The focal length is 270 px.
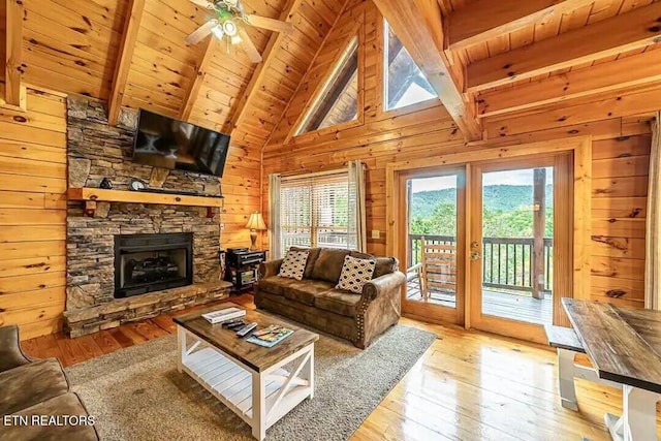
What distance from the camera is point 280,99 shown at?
4.98 metres

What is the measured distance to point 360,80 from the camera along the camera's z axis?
423 centimetres

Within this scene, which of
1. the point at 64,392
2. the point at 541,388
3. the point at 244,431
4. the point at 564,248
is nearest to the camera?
the point at 64,392

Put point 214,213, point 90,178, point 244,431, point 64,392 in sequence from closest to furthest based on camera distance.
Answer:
point 64,392 → point 244,431 → point 90,178 → point 214,213

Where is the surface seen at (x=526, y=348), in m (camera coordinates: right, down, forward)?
(2.05, 1.34, 2.80)

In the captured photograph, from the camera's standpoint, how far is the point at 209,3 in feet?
7.23

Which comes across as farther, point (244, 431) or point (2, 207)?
point (2, 207)

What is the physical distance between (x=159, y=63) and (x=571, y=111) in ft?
15.9

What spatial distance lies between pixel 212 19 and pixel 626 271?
4.36 metres

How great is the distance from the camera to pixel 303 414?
1850 mm

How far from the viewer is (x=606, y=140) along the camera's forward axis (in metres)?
2.55

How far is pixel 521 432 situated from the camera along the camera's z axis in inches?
67.7

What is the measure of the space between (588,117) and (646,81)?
0.50 meters

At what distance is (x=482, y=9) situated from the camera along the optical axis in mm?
1503

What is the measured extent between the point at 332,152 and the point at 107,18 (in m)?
3.12

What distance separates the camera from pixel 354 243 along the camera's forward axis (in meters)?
4.13

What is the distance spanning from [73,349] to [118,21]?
358 centimetres

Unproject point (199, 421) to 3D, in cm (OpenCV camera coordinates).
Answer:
(-87, 134, 178)

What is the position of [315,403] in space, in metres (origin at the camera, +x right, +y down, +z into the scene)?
(-0.11, 1.34, 1.96)

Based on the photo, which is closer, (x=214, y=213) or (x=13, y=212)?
(x=13, y=212)

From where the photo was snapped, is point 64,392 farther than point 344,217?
No

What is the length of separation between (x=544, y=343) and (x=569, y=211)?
1416 millimetres

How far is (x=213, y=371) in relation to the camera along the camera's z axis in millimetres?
2193
